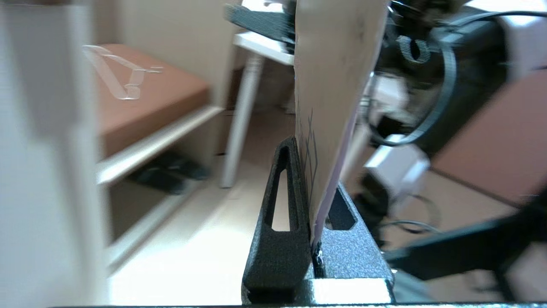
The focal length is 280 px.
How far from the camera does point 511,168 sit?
6.621 feet

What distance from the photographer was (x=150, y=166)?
121.0cm

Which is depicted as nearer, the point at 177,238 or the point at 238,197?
the point at 177,238

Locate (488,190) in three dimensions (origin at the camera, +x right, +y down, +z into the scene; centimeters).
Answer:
(167.2, 21.9, 215.9)

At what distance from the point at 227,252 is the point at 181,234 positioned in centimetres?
19.7

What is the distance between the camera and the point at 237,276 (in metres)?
1.06

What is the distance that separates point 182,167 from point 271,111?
105.4 cm

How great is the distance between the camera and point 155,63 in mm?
1061

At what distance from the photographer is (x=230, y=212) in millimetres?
1282

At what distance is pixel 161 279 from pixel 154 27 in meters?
0.93

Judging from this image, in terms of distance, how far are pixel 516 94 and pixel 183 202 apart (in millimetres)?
2141

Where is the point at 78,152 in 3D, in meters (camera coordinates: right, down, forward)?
(-0.308, -0.016, 0.434)

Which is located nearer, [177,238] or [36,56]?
[36,56]

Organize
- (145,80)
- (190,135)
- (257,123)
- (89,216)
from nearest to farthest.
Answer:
(89,216), (145,80), (190,135), (257,123)

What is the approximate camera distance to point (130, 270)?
37.43 inches

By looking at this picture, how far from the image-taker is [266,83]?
1995 millimetres

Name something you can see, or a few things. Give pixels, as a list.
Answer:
- card (333, 85)

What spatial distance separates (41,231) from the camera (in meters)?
0.43
